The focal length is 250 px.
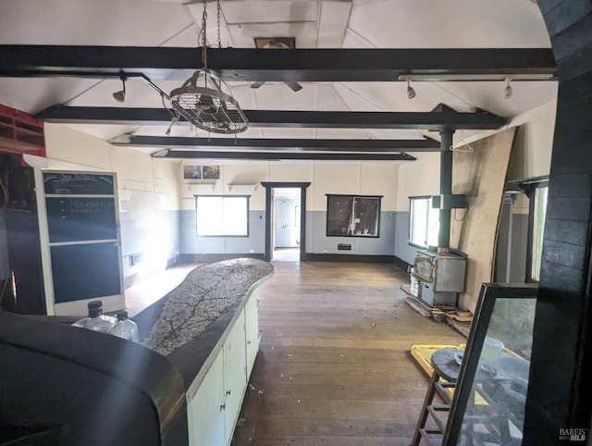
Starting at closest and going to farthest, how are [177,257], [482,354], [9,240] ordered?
1. [482,354]
2. [9,240]
3. [177,257]

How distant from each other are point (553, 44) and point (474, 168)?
3.15 meters

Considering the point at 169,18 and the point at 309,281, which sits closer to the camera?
the point at 169,18

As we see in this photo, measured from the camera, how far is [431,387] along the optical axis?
1658 millimetres

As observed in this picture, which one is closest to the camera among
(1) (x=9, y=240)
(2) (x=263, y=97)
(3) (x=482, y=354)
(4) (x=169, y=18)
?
(3) (x=482, y=354)

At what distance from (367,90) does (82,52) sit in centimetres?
311

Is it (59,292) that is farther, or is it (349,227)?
(349,227)

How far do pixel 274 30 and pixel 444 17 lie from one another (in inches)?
59.2

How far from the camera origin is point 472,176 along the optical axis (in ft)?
11.5

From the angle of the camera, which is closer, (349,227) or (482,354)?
(482,354)

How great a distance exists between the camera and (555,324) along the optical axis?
0.77 metres

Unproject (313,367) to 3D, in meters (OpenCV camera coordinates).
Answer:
(0.17, 1.42, 2.45)

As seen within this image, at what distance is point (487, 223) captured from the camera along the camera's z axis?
3145 mm

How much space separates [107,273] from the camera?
3.51m

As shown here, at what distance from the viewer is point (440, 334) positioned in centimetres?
311

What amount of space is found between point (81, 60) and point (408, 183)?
5935mm

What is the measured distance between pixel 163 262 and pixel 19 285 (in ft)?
9.83

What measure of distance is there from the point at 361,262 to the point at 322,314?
3458 millimetres

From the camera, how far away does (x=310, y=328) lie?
10.5 feet

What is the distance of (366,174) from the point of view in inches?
264

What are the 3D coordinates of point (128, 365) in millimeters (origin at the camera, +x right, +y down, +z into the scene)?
(-327, 278, 488)

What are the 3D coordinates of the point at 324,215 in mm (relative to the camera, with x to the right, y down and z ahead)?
(768, -214, 6820)

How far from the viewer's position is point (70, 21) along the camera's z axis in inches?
81.4
